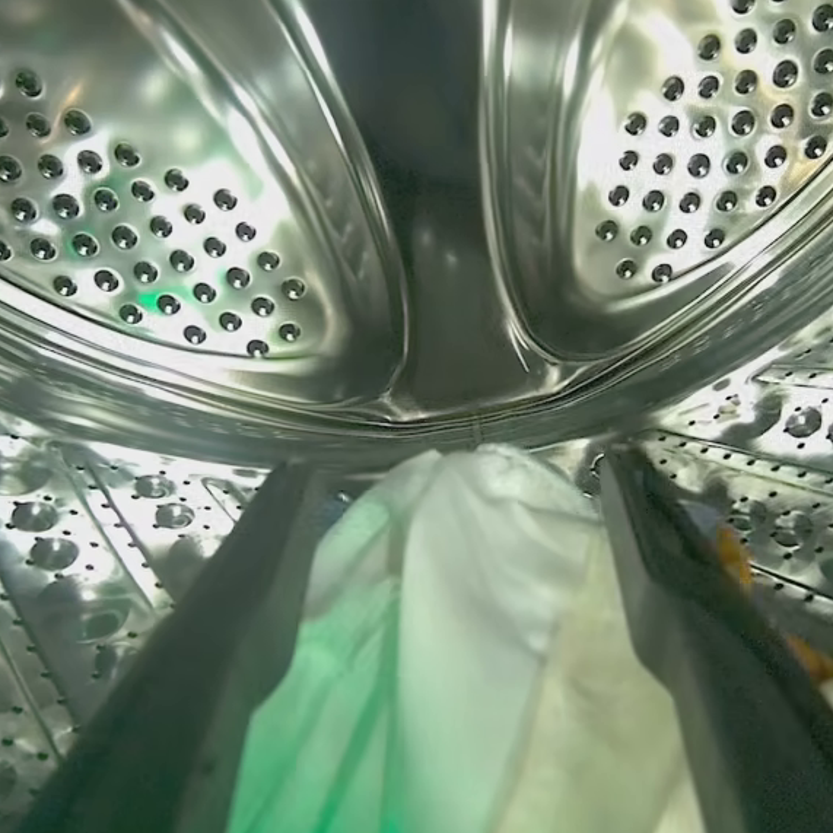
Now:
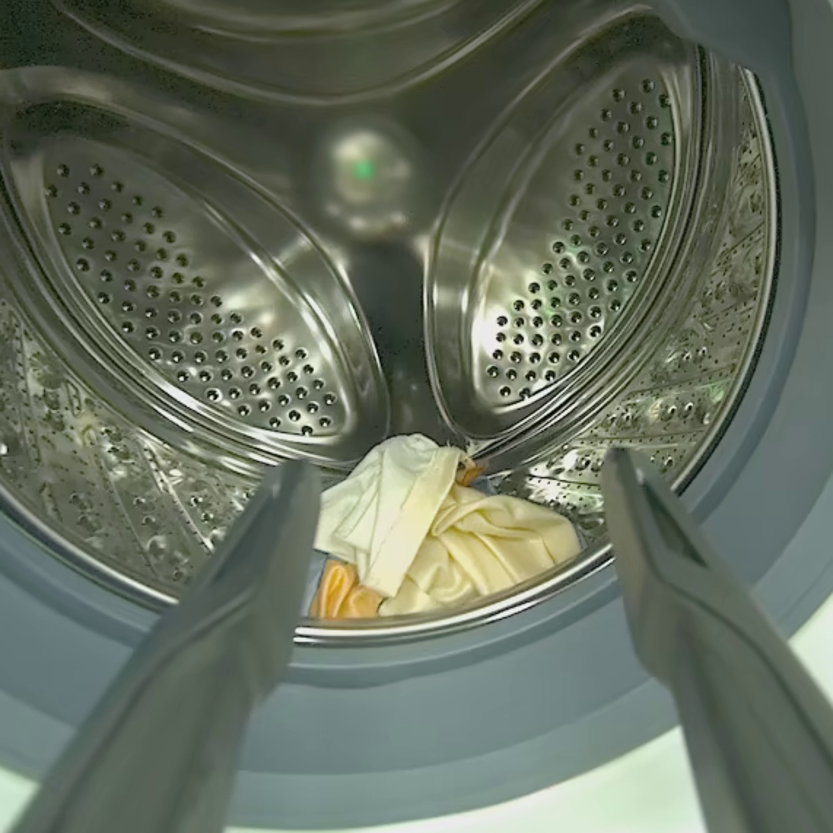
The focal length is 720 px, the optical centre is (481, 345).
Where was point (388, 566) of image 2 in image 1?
out of view
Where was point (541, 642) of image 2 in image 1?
out of view
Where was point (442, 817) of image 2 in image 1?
out of view
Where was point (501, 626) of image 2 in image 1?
out of view
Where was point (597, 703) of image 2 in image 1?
out of view
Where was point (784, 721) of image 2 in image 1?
on the gripper
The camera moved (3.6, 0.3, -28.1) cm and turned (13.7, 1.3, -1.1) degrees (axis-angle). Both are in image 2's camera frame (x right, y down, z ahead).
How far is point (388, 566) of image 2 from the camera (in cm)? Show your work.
In image 1: out of view, so can't triangulate
Estimated depth ≈ 35.6 cm
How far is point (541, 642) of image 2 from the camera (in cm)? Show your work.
In image 1: out of view, so can't triangulate
Estimated depth ≈ 29.2 cm
